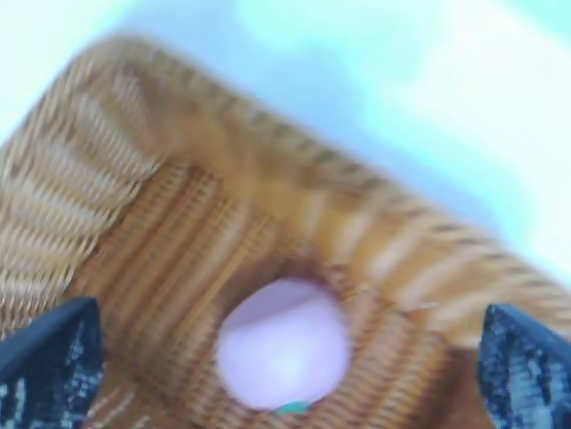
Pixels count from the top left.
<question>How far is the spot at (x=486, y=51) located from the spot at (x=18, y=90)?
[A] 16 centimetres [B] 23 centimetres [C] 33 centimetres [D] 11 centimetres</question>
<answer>C</answer>
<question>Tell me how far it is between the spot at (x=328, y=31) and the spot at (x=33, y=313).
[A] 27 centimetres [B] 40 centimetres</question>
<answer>A</answer>
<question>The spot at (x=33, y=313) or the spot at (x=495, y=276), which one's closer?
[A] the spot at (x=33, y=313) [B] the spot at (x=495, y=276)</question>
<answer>B</answer>
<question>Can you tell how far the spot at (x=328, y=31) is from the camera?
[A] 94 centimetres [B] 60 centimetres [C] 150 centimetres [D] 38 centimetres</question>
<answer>D</answer>
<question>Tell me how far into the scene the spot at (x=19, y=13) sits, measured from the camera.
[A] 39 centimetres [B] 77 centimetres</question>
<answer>A</answer>
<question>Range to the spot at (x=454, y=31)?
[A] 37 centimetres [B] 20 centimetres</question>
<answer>A</answer>
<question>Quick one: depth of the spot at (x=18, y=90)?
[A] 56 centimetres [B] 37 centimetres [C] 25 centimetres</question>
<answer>B</answer>
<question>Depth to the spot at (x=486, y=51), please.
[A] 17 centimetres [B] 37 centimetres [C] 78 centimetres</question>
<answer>B</answer>
